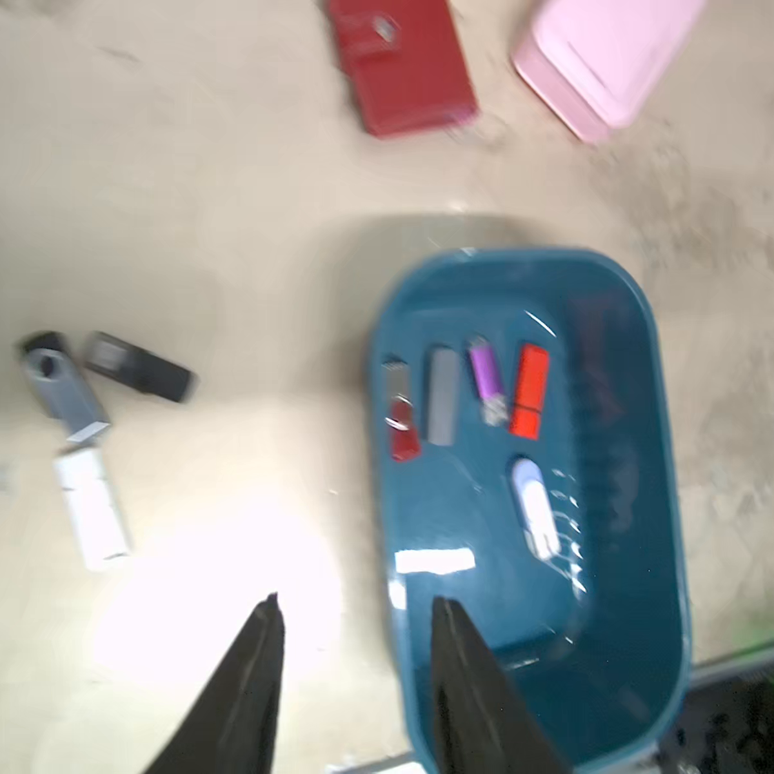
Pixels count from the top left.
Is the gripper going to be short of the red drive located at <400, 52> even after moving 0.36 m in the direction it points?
no
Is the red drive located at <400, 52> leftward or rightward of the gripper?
Right, that's it.
